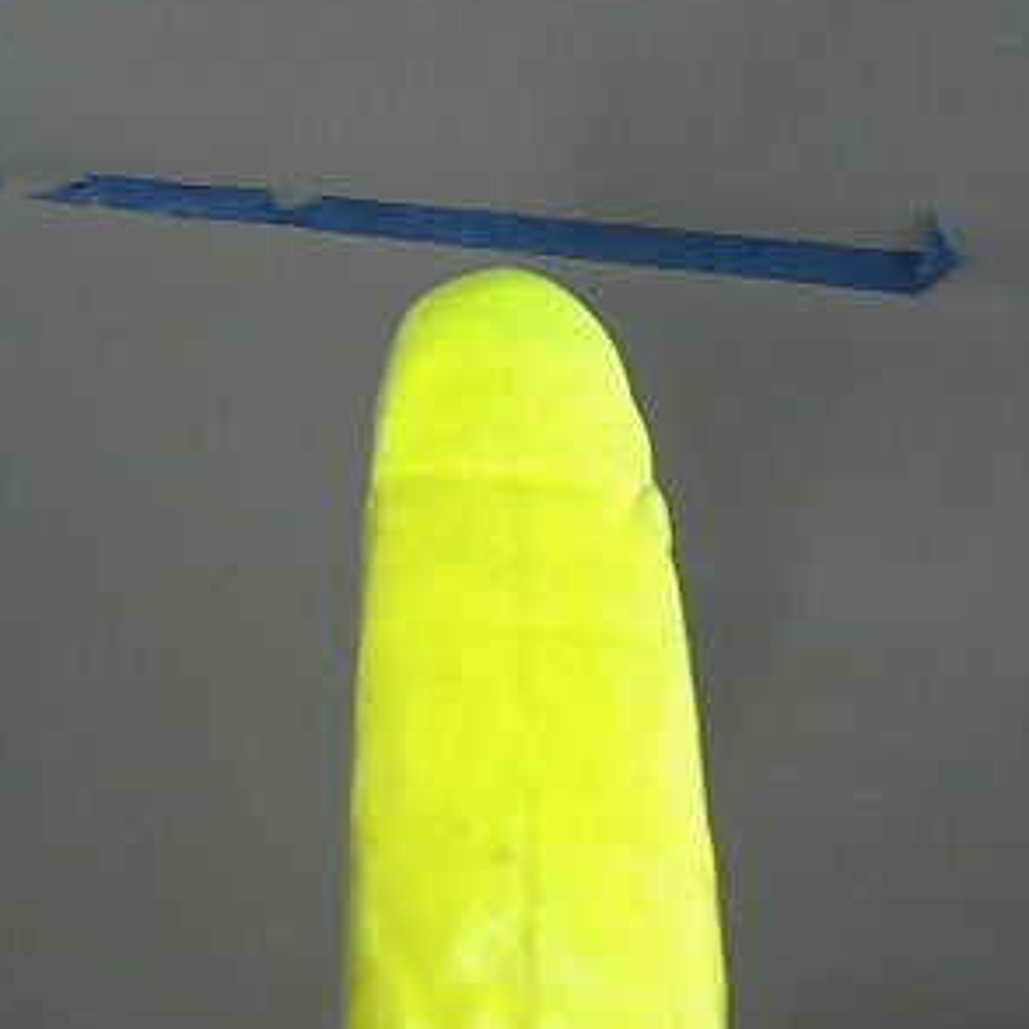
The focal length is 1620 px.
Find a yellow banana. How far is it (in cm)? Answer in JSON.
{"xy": [537, 974], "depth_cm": 11.7}
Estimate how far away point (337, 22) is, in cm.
45.8
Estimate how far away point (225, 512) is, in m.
0.450
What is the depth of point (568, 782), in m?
0.127
